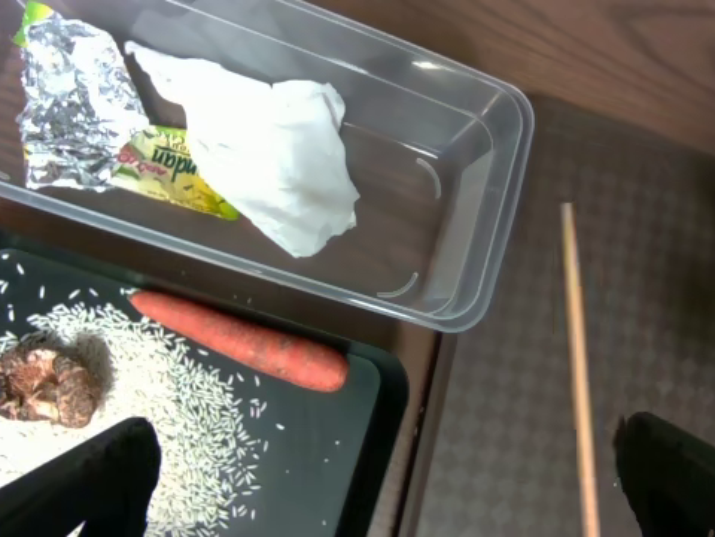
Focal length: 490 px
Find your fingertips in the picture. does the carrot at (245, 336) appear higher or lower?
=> Higher.
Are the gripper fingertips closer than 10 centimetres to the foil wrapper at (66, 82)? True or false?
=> False.
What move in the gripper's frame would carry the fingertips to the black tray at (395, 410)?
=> Right 0.4 centimetres, down 13.9 centimetres, forward 16.0 centimetres.
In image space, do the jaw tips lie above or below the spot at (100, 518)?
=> Above.
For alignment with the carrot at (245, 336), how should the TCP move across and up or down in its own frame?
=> Left 8.4 centimetres, down 8.8 centimetres.
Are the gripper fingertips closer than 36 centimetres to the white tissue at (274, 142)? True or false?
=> True.
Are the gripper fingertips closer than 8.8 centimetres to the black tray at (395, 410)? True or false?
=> False.
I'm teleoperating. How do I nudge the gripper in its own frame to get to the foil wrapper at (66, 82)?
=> Left 18.8 centimetres, up 4.7 centimetres, forward 22.7 centimetres.
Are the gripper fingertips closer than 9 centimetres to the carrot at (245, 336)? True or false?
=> False.
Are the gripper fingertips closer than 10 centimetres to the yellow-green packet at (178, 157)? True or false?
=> False.
